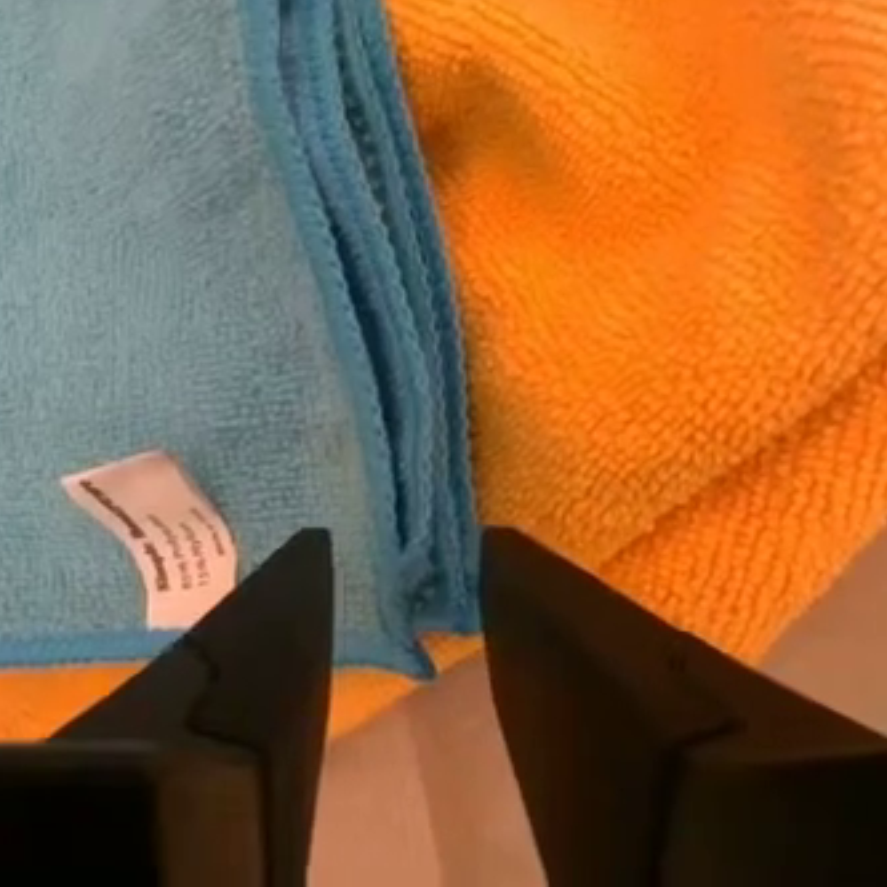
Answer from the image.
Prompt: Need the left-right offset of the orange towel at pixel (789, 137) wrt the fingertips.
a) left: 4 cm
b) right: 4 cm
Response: b)

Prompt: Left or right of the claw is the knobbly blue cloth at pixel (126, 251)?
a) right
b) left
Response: b)

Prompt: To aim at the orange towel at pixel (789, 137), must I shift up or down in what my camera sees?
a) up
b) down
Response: a)

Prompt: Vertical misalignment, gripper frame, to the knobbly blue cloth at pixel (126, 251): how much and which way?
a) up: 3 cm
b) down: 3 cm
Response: a)

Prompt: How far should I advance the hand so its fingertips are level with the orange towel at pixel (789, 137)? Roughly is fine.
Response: 1 cm

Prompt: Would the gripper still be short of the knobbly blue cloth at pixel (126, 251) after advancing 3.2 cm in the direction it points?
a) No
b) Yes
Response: b)

